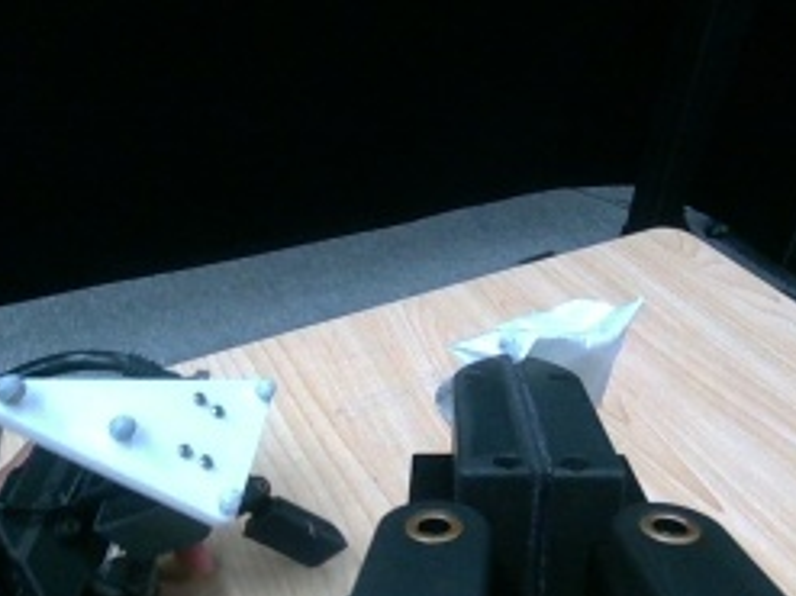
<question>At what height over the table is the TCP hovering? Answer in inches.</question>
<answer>Around 7.8 in.</answer>
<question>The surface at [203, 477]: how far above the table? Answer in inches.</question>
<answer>Around 4.9 in.</answer>
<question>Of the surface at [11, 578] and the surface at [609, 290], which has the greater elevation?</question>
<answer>The surface at [11, 578].</answer>
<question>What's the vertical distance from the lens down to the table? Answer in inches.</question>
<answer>Around 10.9 in.</answer>
